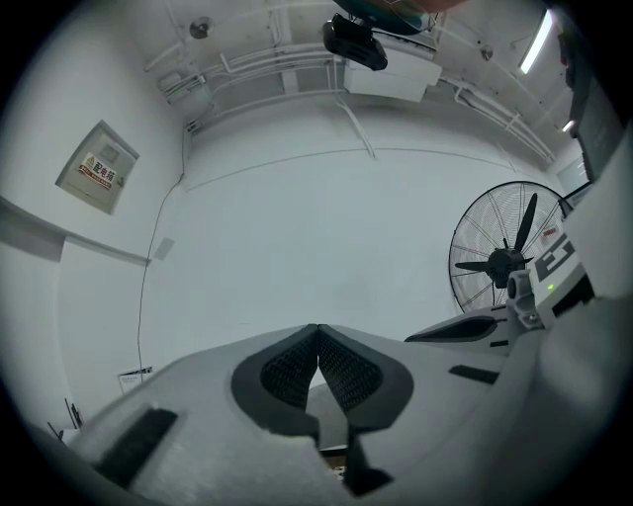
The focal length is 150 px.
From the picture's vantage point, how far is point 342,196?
96.8 centimetres

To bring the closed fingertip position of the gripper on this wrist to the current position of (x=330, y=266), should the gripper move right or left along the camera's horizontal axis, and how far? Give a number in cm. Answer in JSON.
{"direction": "right", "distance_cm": 6.9}

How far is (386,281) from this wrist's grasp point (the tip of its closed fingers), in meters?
0.81

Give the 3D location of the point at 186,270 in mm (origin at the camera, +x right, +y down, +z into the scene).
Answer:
(-955, 134, 881)

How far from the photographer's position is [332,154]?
1081 mm

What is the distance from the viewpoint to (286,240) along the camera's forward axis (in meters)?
0.90

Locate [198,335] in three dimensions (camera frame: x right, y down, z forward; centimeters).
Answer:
(-78.7, 55.5, 75.5)

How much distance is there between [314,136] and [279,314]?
145.3 centimetres

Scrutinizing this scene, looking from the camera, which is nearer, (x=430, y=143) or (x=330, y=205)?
(x=330, y=205)

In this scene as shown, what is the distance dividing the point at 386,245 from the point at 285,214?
668mm

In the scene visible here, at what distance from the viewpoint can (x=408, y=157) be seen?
106.1 cm

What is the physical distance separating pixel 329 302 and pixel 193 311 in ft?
3.00

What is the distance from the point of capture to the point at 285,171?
41.46 inches

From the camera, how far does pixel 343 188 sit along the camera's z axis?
0.99 m

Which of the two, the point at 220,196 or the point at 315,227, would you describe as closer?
the point at 315,227

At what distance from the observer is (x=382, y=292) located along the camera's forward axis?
2.604 ft

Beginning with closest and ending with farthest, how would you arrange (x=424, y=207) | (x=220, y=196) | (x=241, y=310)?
1. (x=241, y=310)
2. (x=424, y=207)
3. (x=220, y=196)

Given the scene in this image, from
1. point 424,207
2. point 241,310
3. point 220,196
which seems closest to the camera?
point 241,310

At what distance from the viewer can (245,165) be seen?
1.10 m

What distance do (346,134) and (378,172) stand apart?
0.52m

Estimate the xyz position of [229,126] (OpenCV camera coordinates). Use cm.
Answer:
(-102.3, -146.9, 129.1)

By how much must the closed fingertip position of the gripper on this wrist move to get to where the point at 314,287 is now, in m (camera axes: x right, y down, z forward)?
(-0.027, 0.144, 0.710)

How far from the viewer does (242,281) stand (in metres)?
0.85

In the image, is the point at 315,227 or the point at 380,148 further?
the point at 380,148

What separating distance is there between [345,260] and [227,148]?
155.3cm

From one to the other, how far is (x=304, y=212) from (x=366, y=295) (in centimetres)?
63.5

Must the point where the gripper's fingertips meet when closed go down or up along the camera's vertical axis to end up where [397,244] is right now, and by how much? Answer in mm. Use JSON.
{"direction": "up", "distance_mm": 99}
